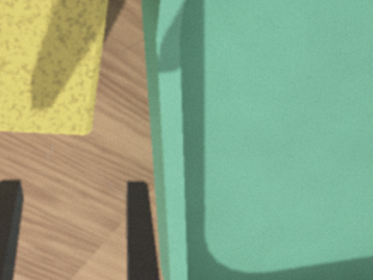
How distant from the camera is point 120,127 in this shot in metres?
0.21

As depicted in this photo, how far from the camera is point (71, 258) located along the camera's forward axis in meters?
0.24

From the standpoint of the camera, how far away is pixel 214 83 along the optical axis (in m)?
0.20

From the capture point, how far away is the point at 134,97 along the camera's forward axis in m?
0.20

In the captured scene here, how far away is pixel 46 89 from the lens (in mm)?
150
